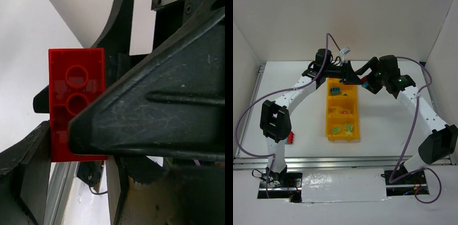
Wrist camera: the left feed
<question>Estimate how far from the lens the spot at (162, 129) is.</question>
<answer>10.0 cm</answer>
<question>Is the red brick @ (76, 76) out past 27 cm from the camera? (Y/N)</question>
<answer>N</answer>
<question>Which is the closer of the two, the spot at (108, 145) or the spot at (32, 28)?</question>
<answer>the spot at (108, 145)</answer>
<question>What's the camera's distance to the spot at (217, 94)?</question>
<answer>10.9 cm</answer>
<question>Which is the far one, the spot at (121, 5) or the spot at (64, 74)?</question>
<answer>the spot at (121, 5)</answer>
